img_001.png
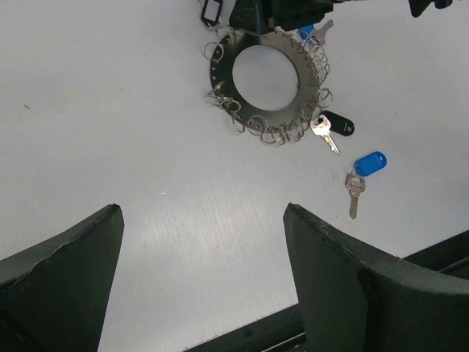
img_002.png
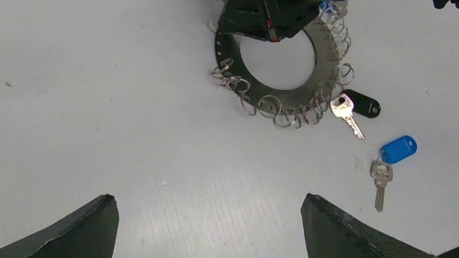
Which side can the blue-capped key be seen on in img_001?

right

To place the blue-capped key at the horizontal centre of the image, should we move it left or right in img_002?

left

